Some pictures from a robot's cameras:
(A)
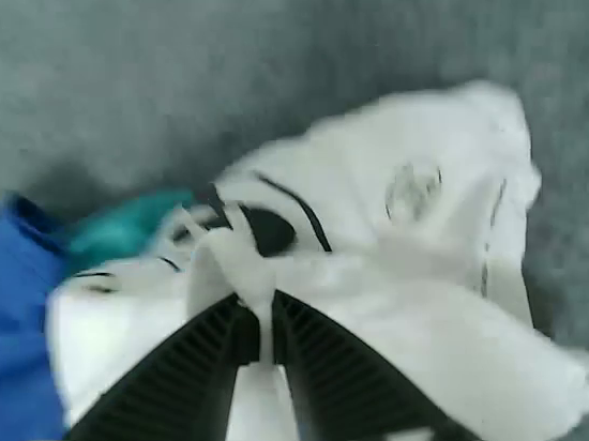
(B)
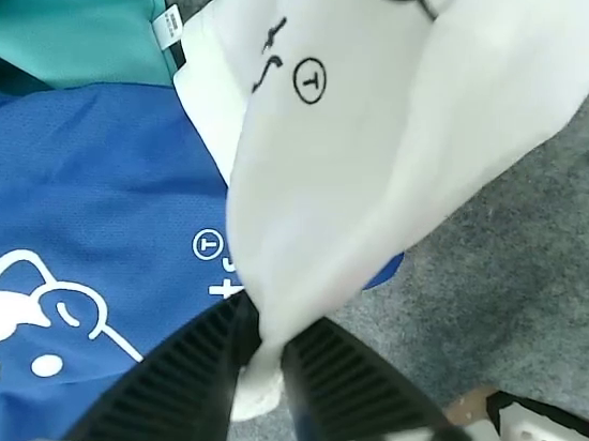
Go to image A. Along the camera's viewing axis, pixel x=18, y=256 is 22.8 cm out.
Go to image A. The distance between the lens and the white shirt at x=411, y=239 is 23.8 cm.
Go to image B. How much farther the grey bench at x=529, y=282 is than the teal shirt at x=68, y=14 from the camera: 3.3 cm.
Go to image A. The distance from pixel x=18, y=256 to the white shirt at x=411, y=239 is 18.8 cm.
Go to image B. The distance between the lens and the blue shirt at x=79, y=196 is 18.7 cm.
